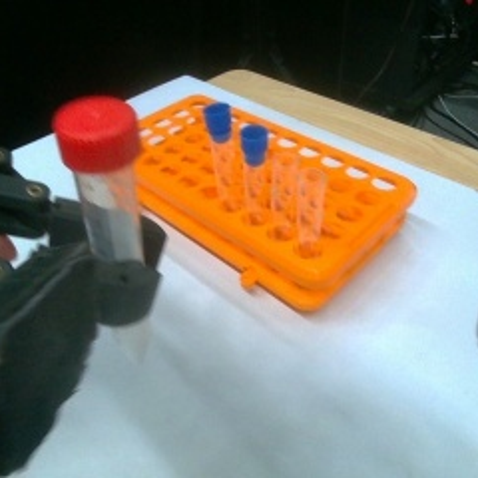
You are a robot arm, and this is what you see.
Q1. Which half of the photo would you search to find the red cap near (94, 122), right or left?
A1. left

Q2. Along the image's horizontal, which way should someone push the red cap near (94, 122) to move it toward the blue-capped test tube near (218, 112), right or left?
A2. right

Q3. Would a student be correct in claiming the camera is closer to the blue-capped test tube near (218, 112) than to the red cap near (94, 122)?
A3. no

